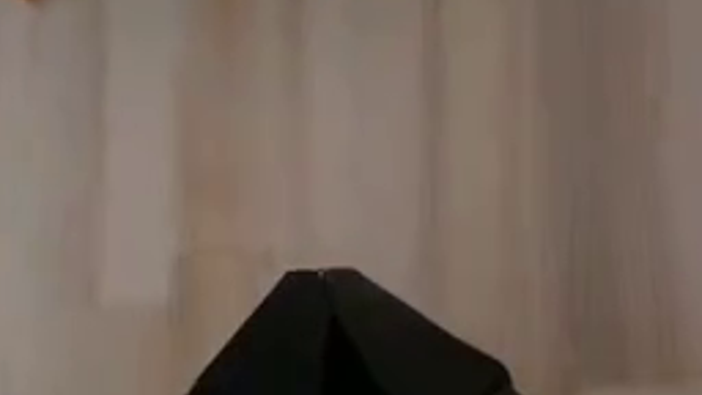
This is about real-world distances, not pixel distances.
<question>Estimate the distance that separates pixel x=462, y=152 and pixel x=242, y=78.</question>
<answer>Straight line: 6.0 cm.</answer>
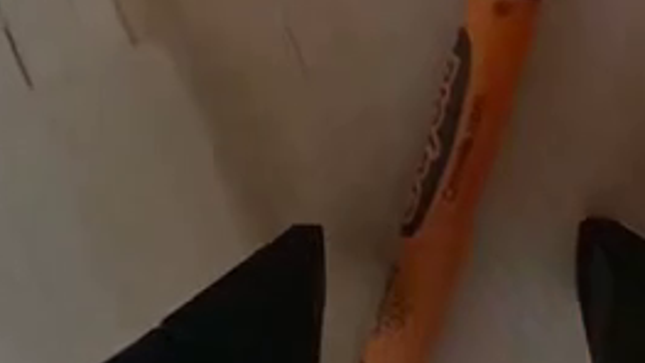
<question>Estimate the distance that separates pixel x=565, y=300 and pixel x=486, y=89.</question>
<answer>Straight line: 3.3 cm.</answer>
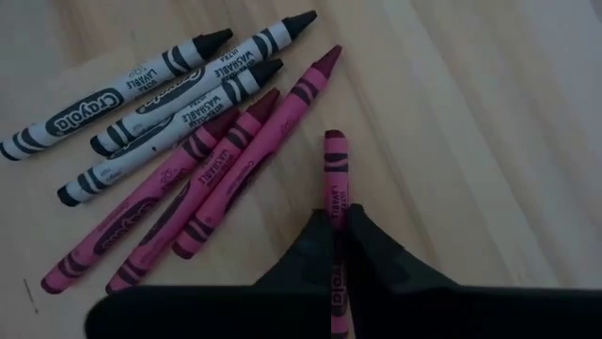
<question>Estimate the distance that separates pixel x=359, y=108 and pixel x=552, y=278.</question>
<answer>Straight line: 9.1 cm.</answer>
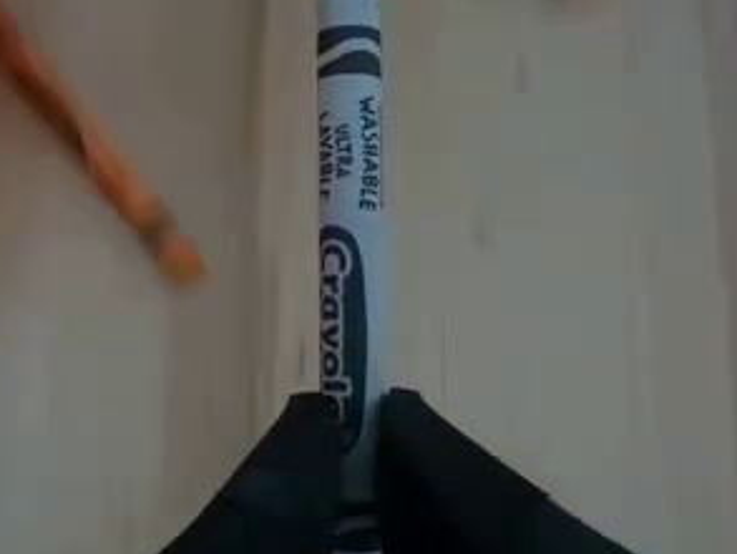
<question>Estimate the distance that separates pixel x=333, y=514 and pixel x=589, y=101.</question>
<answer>Straight line: 15.9 cm.</answer>
